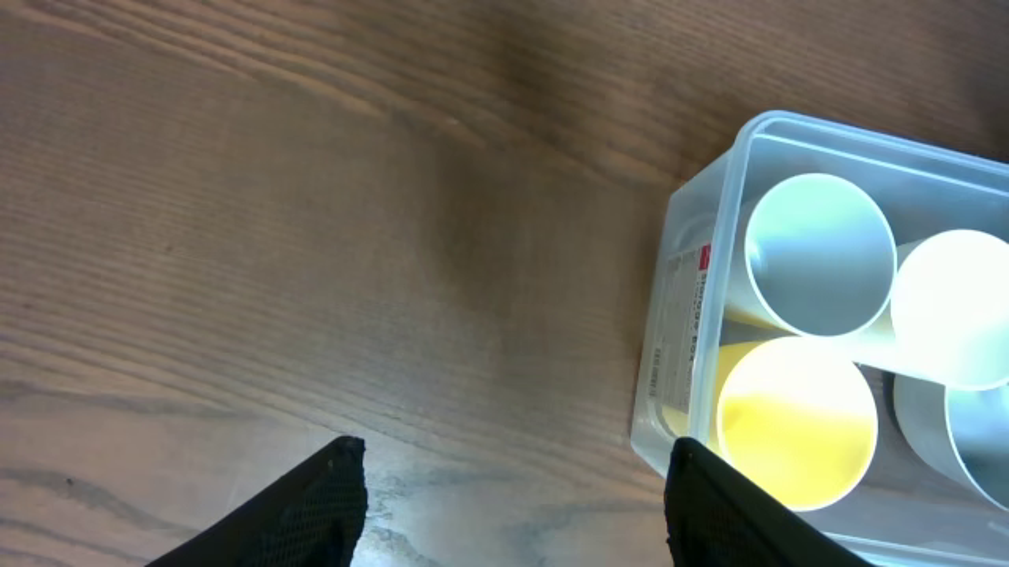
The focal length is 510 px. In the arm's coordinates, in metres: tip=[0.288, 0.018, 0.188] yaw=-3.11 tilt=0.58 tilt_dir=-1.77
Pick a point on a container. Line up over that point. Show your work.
Container: pixel (908, 520)
Spot straight below the gripper: (451, 381)
Error right in the image: about 0.290 m
Error up in the image: about -0.087 m
Image right, in the arm's axes = (cos(yaw), sin(yaw)) = (cos(-3.11), sin(-3.11)) = (-1.000, -0.032)
Image up, in the arm's axes = (-sin(yaw), cos(yaw)) = (0.032, -1.000)
Move = error right * image right + error up * image up = 0.290 * (-1.000, -0.032) + (-0.087) * (0.032, -1.000) = (-0.293, 0.078) m
Target = tip + move = (0.288, 0.018) + (-0.293, 0.078) = (-0.005, 0.096) m
Distance to move = sqrt((-0.293)^2 + 0.078^2) = 0.303 m
Lined up before moving (within 0.02 m)? 0.303 >= 0.02, so no
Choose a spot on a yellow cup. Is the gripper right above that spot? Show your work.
Yellow cup: pixel (796, 419)
Spot straight below the gripper: (451, 381)
Error right in the image: about 0.161 m
Error up in the image: about -0.012 m
Image right, in the arm's axes = (cos(yaw), sin(yaw)) = (cos(-3.11), sin(-3.11)) = (-1.000, -0.032)
Image up, in the arm's axes = (-sin(yaw), cos(yaw)) = (0.032, -1.000)
Move = error right * image right + error up * image up = 0.161 * (-1.000, -0.032) + (-0.012) * (0.032, -1.000) = (-0.161, 0.007) m
Target = tip + move = (0.288, 0.018) + (-0.161, 0.007) = (0.127, 0.025) m
Distance to move = sqrt((-0.161)^2 + 0.007^2) = 0.161 m
Lined up (within 0.02 m)? 0.161 >= 0.02, so no
